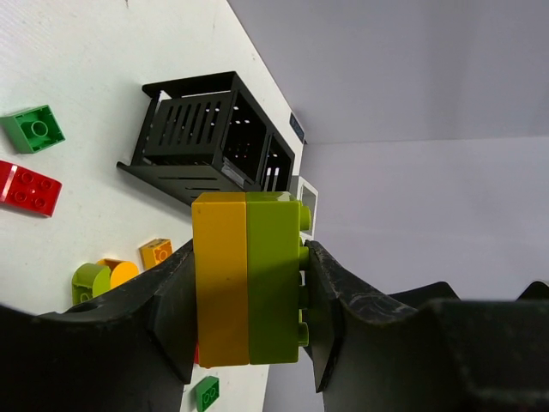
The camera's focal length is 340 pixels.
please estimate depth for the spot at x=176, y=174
36.0 centimetres
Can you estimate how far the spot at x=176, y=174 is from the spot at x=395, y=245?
61.2 centimetres
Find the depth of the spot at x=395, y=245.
80.3 centimetres
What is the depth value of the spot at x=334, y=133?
90.1 centimetres
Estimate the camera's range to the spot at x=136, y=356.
7.0 centimetres
